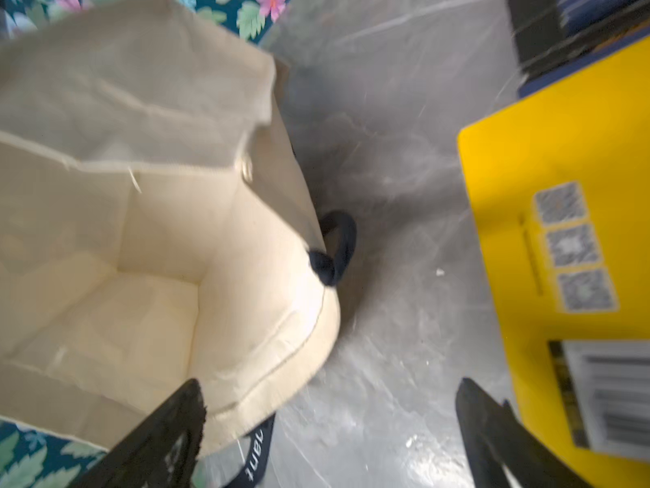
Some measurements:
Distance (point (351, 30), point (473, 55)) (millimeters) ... 174
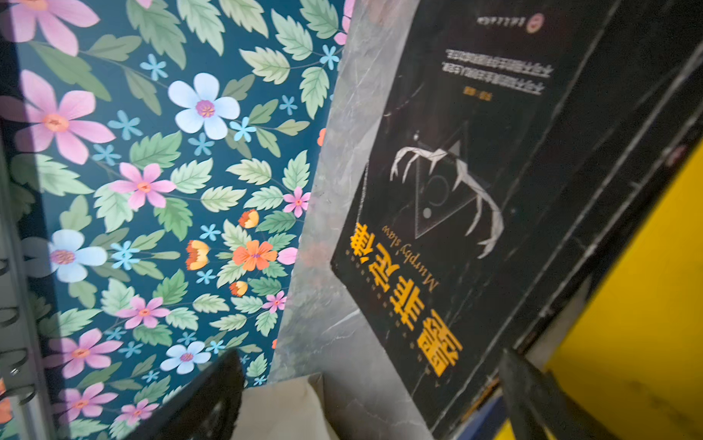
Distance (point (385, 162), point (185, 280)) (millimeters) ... 484
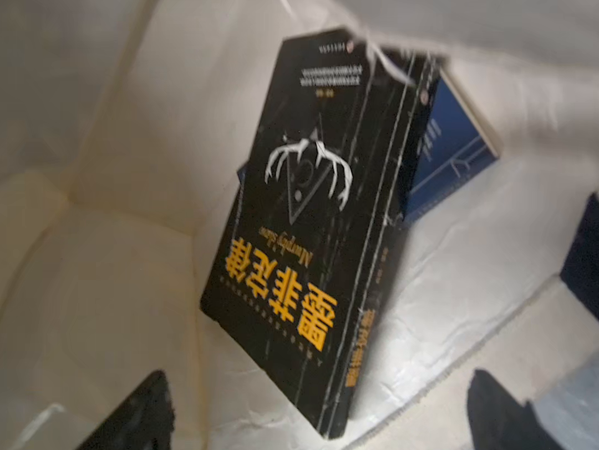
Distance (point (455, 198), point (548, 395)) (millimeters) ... 87
